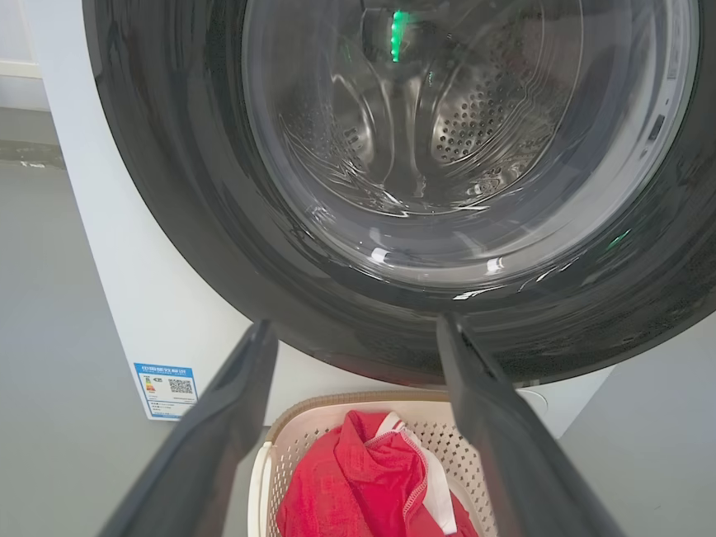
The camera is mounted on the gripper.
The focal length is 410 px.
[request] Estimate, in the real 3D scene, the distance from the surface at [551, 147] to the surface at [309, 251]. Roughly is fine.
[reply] 23 cm
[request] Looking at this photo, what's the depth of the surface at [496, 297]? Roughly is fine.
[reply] 36 cm
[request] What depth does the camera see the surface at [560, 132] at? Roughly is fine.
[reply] 33 cm
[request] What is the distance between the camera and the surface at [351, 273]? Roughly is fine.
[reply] 36 cm
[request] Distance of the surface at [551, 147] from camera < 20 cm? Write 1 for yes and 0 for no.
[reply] 0
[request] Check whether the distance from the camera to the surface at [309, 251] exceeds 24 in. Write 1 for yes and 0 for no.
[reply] 0
